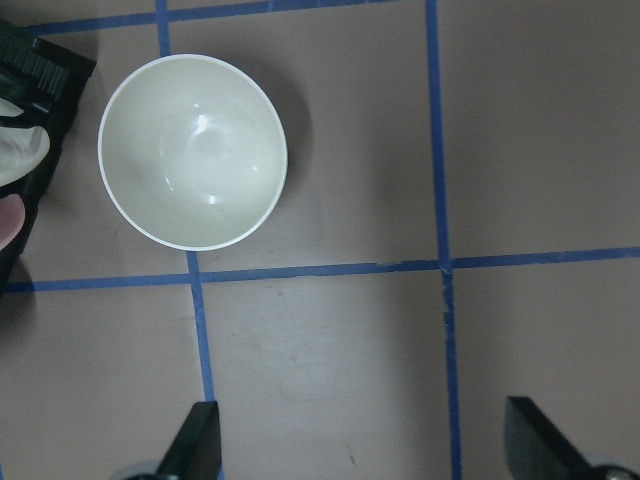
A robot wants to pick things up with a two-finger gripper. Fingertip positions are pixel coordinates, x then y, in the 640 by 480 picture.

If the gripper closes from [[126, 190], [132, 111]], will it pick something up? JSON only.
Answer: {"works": false, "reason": "too_narrow"}

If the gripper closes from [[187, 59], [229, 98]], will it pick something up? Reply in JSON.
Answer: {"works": false, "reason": "finger_hits_object"}

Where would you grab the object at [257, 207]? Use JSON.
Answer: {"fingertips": [[238, 138], [303, 103]]}

